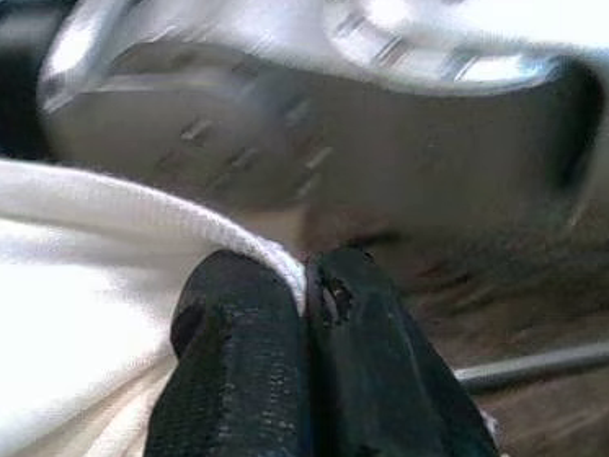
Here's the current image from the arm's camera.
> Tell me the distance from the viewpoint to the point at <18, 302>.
0.106 meters or so.
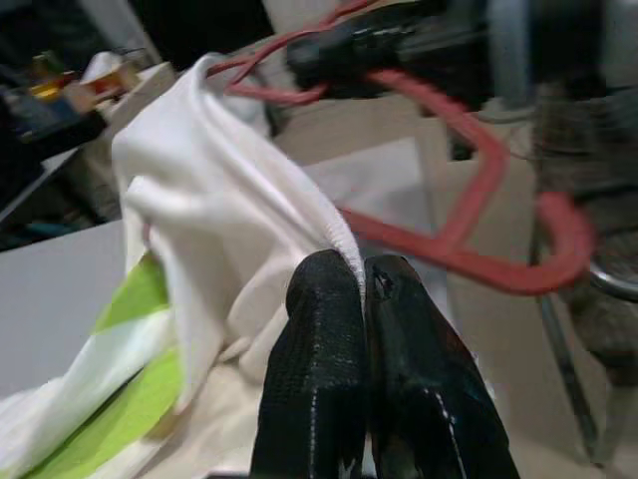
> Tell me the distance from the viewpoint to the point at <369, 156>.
0.419 meters or so.
